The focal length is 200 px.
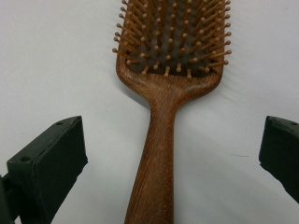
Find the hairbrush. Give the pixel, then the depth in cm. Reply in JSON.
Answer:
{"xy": [168, 93], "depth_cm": 14.9}

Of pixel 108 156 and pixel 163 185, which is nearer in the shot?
pixel 163 185

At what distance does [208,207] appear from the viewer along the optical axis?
0.136m

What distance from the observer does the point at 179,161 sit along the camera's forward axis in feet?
0.479

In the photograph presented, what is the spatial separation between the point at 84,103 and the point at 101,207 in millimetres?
79

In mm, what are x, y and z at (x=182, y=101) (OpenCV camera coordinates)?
(25, -8, 149)

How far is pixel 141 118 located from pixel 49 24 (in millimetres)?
126

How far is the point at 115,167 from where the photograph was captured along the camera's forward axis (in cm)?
14.7

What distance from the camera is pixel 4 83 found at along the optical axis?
172 mm

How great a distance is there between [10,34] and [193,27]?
16.5cm

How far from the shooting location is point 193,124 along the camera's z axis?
15.4cm

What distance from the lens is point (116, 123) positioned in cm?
15.7

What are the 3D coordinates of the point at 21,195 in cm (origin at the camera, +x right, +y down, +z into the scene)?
(-3.9, 2.5, 6.2)

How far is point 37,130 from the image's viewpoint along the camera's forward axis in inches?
6.22

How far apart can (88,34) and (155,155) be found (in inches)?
4.96

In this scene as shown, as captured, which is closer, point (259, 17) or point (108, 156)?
point (108, 156)

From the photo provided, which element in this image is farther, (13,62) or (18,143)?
(13,62)

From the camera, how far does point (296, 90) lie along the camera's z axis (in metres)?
0.159
